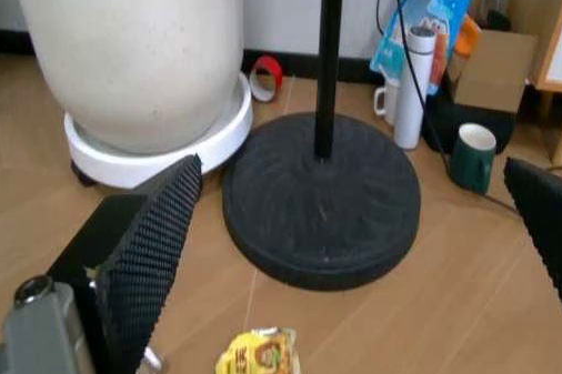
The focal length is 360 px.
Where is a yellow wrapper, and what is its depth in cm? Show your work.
Position in the image: (259, 363)
Edges: (214, 369), (299, 360)
Span in pixels = sqrt((299 - 214)^2 + (369 - 360)^2) = 85 px
Physical span: about 12.7 cm
Distance from the camera = focal length * physical span / span in pixels = 360 * 12.7 / 85 = 53.8 cm
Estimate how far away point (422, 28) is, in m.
0.84
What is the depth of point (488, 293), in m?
0.65
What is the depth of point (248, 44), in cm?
114.8
